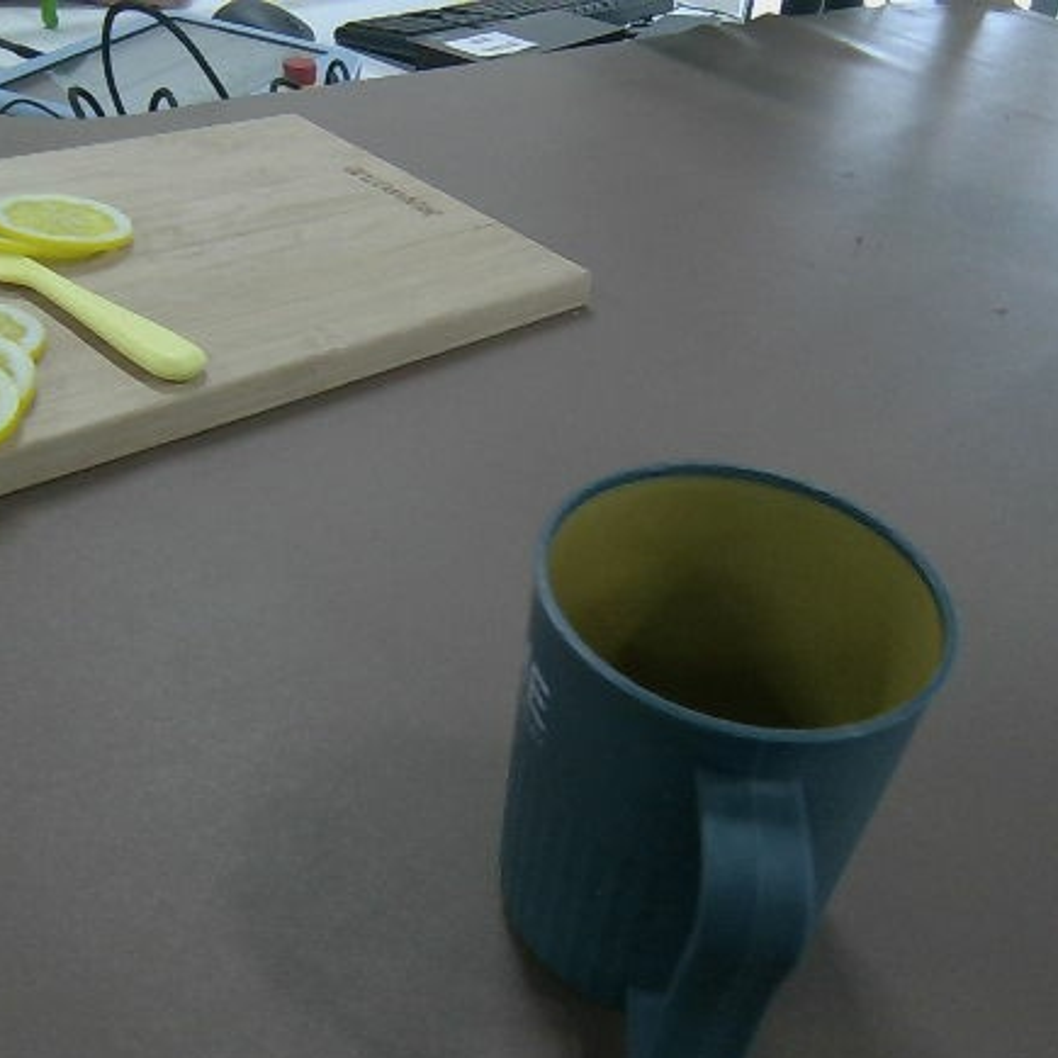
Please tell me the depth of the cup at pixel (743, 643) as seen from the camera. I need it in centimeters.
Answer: Estimated at 26.8 cm.
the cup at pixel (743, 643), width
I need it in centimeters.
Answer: roughly 7.2 cm
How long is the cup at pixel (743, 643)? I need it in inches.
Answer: That's around 4.7 in.
